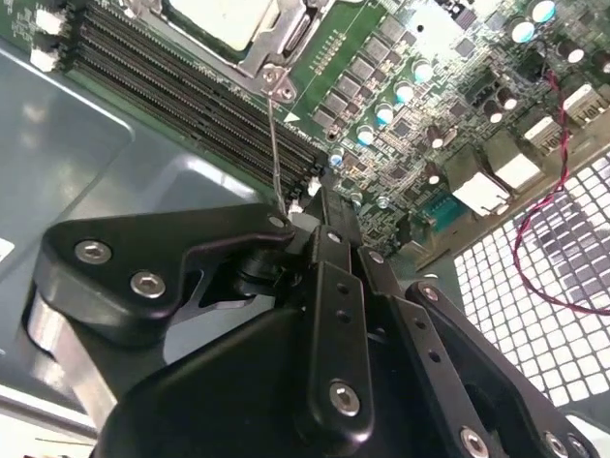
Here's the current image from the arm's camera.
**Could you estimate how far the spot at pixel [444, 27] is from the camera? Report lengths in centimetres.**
16.8 centimetres.

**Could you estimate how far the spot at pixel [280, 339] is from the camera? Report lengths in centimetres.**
7.8 centimetres.

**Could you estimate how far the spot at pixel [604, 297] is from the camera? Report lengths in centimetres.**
12.9 centimetres.

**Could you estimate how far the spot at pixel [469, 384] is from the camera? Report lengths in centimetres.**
9.8 centimetres.

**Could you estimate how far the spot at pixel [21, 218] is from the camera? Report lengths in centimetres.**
15.0 centimetres.

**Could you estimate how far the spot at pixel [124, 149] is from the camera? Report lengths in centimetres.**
20.1 centimetres.

